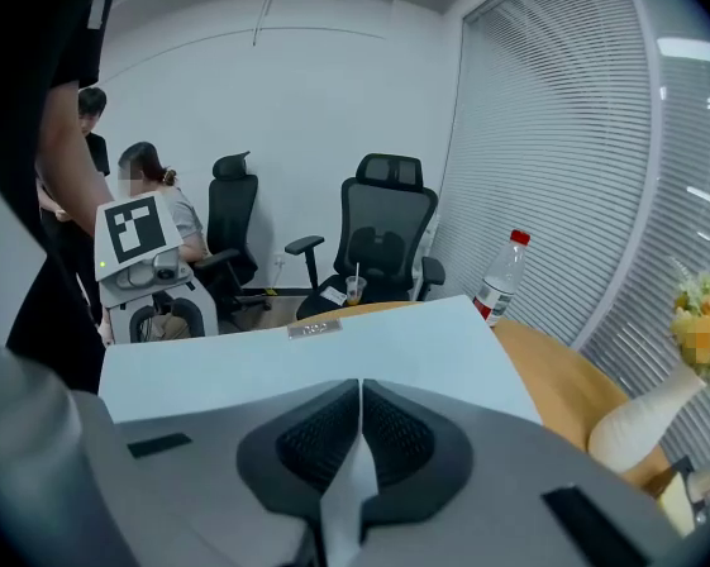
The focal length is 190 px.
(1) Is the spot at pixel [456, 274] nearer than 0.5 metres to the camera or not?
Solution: Nope.
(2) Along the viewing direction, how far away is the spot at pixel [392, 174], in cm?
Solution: Depth: 92.4 centimetres.
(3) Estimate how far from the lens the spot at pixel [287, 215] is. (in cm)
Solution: The spot at pixel [287, 215] sits about 135.5 centimetres away.
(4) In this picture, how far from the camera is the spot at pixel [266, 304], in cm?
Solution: It's about 149.2 centimetres away.
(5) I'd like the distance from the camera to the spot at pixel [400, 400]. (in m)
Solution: Maybe 0.080 metres.
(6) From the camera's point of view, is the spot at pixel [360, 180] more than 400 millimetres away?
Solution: Yep.
